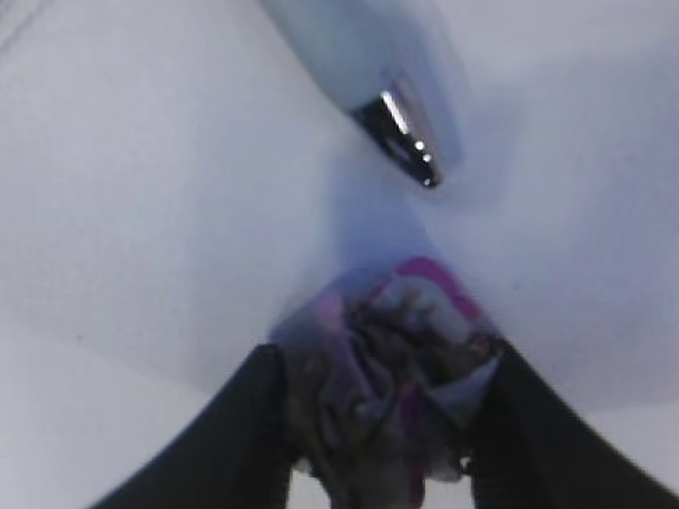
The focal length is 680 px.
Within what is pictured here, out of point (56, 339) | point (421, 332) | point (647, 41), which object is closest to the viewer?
point (647, 41)

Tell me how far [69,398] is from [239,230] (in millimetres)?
54

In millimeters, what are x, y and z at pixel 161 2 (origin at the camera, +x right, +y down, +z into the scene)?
(-24, -34, 91)

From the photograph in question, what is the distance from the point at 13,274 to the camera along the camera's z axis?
12.1 centimetres

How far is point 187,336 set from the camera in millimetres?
124

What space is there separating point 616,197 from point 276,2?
56 millimetres

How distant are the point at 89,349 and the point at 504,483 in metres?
0.08

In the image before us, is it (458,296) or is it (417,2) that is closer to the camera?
(417,2)

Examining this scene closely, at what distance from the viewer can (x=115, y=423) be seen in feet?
0.46

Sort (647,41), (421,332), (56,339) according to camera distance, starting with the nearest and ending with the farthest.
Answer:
(647,41) → (421,332) → (56,339)

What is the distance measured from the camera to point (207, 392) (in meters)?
0.13

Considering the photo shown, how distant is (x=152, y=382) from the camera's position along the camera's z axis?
0.13m

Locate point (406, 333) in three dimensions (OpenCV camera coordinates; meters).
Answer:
(0.010, 0.012, 0.107)

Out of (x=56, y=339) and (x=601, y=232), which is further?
(x=56, y=339)

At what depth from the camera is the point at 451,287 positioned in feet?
0.36

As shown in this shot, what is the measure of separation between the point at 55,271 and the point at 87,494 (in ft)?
0.19

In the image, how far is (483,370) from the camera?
10.4cm

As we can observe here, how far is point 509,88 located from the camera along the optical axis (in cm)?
9.2

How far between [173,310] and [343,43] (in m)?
0.06

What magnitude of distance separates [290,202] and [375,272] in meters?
0.02

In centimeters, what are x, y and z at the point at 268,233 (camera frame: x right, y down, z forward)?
(-1.1, -0.3, 11.0)

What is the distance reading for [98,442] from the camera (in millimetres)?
143
